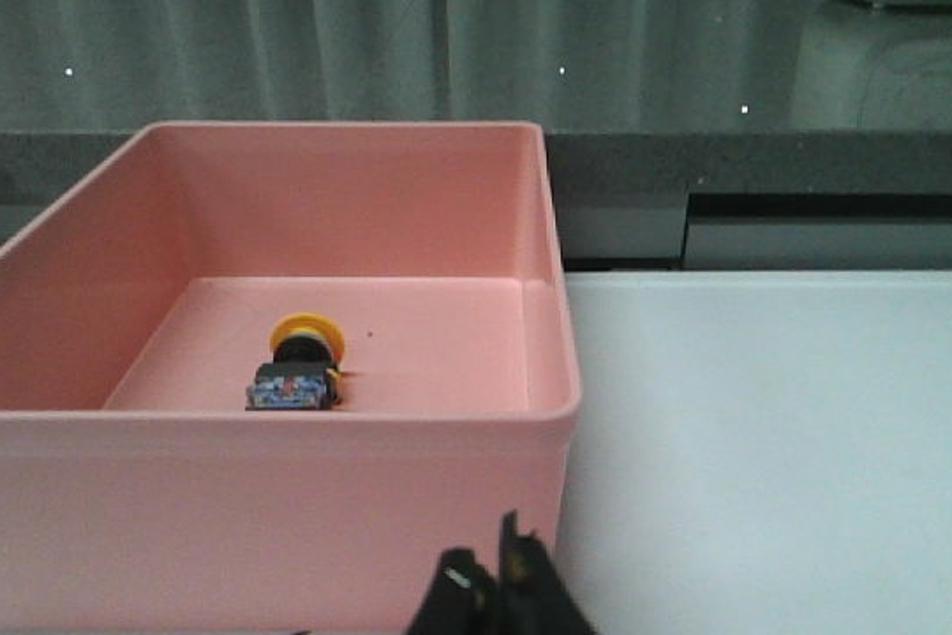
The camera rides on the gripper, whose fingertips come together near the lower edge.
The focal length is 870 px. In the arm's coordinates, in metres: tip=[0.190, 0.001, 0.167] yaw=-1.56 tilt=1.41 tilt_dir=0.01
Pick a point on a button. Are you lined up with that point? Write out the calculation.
Button: at (298, 367)
Spot straight below the gripper: below the image
Error right in the image ≈ -0.096 m
Error up in the image ≈ 0.280 m
Image right, in the arm's axes = (cos(yaw), sin(yaw)) = (cos(-1.56), sin(-1.56)) = (0.011, -1.000)
Image up, in the arm's axes = (-sin(yaw), cos(yaw)) = (1.000, 0.011)
Move = error right × image right + error up × image up = -0.096 × (0.011, -1.000) + 0.280 × (1.000, 0.011) = (0.279, 0.099) m
Goal = tip + move = (0.190, 0.001) + (0.279, 0.099) = (0.469, 0.100) m
Distance to move = √(0.279² + 0.099²) = 0.296 m
Lined up (within 0.02 m)? 0.296 ≥ 0.02, so no
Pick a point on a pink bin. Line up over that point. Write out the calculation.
Pink bin: at (254, 500)
Spot straight below the gripper: below the image
Error right in the image ≈ -0.080 m
Error up in the image ≈ 0.140 m
Image right, in the arm's axes = (cos(yaw), sin(yaw)) = (cos(-1.56), sin(-1.56)) = (0.011, -1.000)
Image up, in the arm's axes = (-sin(yaw), cos(yaw)) = (1.000, 0.011)
Move = error right × image right + error up × image up = -0.080 × (0.011, -1.000) + 0.140 × (1.000, 0.011) = (0.139, 0.082) m
Goal = tip + move = (0.190, 0.001) + (0.139, 0.082) = (0.329, 0.083) m
Distance to move = √(0.139² + 0.082²) = 0.161 m
Lined up to begin with (within 0.02 m)? 0.161 ≥ 0.02, so no
